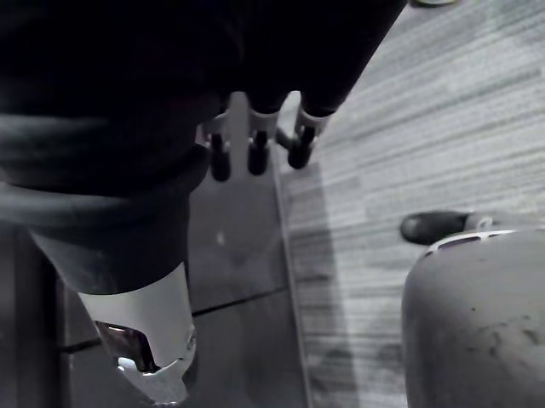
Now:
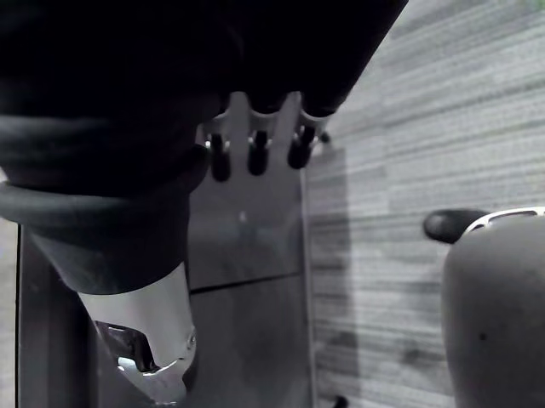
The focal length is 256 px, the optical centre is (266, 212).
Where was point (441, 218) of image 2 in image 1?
[416, 222]
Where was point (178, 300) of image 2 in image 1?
on the gripper
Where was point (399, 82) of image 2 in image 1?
[363, 97]
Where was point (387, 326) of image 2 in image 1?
[377, 333]
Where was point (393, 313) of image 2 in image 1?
[382, 318]
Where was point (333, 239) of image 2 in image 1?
[316, 250]
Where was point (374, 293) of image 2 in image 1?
[361, 301]
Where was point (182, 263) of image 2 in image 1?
on the gripper
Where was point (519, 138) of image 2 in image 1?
[478, 141]
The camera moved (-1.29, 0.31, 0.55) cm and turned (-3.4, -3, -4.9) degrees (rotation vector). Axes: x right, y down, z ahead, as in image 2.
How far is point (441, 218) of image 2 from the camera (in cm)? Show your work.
Match in image 1: (416, 222)
Lens distortion: small
Corrected for the turn = (416, 222) rotated by (3.4, 3, 4.9) degrees = (433, 221)
Parallax in x = 433 - 441 = -8 px, too small to triangulate
Depth ≈ 50.8 cm
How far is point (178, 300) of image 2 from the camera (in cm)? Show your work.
Match in image 1: it moves with the camera, so can't triangulate
Depth ≈ 7.1 cm
